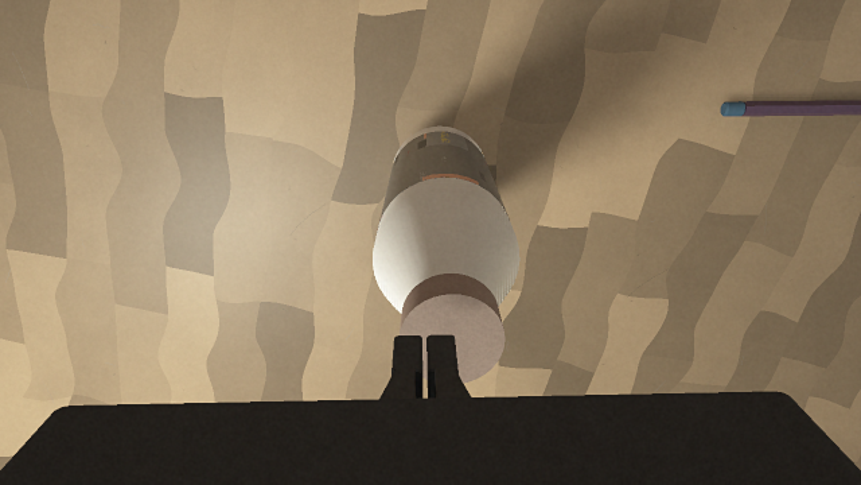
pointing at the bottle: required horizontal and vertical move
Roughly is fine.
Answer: Right: 8 mm, up: 9 mm.
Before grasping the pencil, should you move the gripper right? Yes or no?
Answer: Yes.
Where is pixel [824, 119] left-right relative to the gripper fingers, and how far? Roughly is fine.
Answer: Right: 227 mm.
